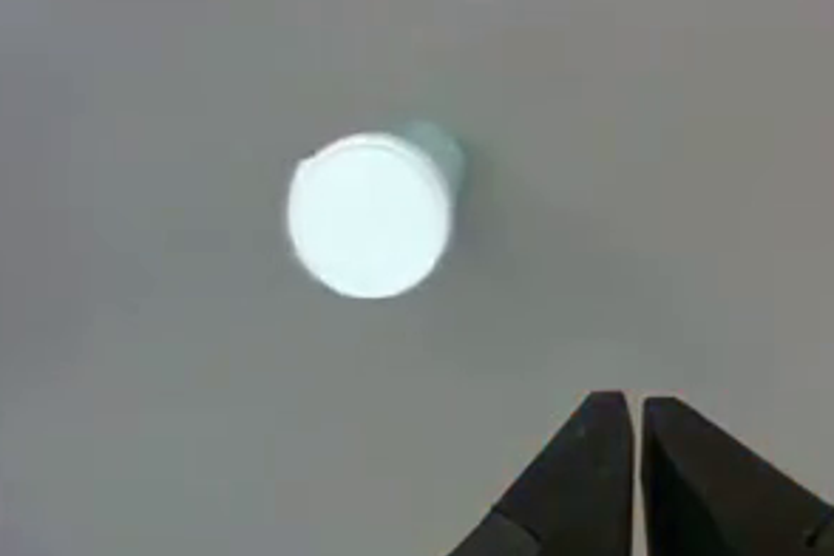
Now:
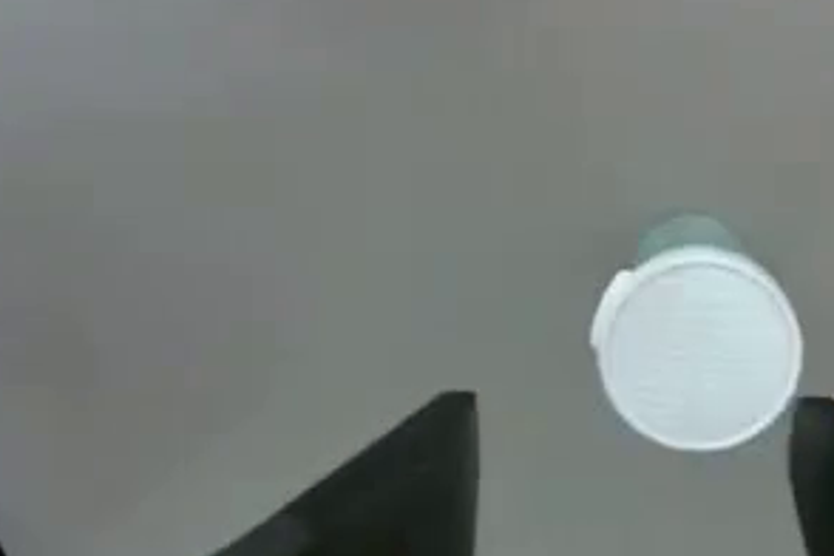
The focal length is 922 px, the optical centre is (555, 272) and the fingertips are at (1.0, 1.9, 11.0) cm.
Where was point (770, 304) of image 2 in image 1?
[423, 178]
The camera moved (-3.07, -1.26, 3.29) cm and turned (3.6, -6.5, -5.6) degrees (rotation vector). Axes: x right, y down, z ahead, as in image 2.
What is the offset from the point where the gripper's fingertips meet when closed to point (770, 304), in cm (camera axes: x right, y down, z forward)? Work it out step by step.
Same point in image 1: (423, 178)
Lens distortion: small
Corrected for the turn = (423, 178) rotated by (-3.6, 6.5, 5.6) degrees = (536, 230)
Parallax in x = 536 - 770 = -234 px
Pixels from centre = 536 - 555 = -19 px
Depth = (focal length × move right - pixels from centre × move ahead) / parallax = (922 × (-3.07) - (-19) × 3.29) / (-234) = (-2830.54 - (-62.51)) / (-234) = -2768.03 / (-234) = 11.8 cm
Right of the camera = (x - centre x) × depth / focal length = (770 - 555) × 11.8 / 922 = 2.8 cm
Down from the camera = (y - centre y) × depth / focal length = (304 - 272) × 11.8 / 922 = 0.4 cm
Offset = (right, down, depth) - fingertips = (2.8, 0.4, 11.8) - (1.0, 1.9, 11.0) = (1.8, -1.5, 0.8) cm
Would closing now pinch that exact spot? maybe
